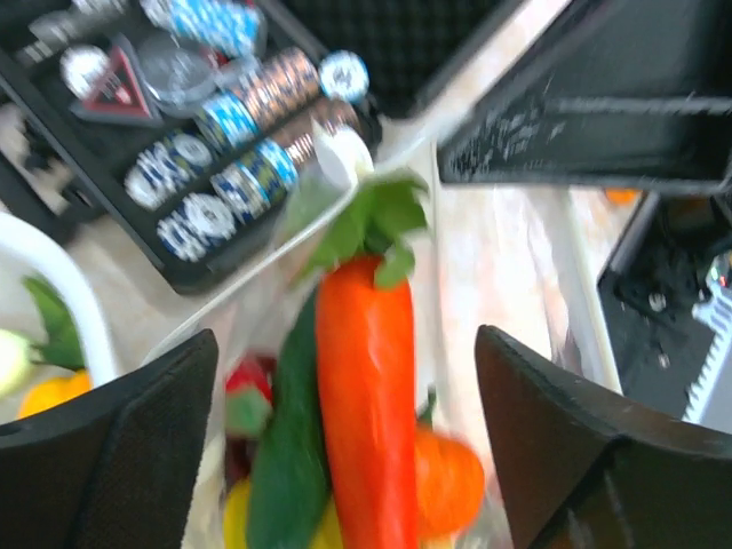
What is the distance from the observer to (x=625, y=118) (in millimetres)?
143

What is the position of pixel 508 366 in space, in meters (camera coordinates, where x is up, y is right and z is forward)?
(-0.022, 0.034, 0.119)

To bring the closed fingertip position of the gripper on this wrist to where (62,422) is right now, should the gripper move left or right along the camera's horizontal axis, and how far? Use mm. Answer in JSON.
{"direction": "left", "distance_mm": 44}

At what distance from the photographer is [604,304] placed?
451 mm

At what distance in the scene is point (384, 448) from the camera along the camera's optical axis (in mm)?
141

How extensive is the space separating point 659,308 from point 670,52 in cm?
37.8

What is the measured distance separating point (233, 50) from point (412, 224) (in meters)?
0.315

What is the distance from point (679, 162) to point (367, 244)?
94mm

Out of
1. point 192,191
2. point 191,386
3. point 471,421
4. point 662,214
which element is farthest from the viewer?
point 662,214

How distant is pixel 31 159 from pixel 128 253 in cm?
9.9

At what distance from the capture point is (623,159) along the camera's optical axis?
150mm

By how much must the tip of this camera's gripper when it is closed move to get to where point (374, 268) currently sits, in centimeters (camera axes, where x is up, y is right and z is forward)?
(2.1, 0.8, -0.3)

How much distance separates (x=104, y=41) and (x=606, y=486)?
1.457 ft

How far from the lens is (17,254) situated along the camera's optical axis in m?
0.242

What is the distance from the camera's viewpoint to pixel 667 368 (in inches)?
17.43

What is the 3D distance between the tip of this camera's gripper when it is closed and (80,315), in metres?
0.162

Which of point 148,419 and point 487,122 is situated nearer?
point 148,419

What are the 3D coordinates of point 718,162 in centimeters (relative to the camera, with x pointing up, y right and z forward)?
(3.0, 9.6, 13.7)

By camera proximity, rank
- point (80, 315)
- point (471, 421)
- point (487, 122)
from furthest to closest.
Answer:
point (471, 421) → point (80, 315) → point (487, 122)

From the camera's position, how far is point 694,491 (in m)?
0.057

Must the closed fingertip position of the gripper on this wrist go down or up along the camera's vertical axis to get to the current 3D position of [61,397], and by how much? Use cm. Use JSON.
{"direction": "down", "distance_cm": 5.9}

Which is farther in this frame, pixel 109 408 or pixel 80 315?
pixel 80 315

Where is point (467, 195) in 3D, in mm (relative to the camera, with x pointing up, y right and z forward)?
(73, 93, 460)

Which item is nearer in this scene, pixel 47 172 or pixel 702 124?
pixel 702 124

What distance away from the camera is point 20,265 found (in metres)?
0.260

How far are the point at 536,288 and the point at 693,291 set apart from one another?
0.487 feet

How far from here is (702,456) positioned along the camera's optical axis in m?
0.056
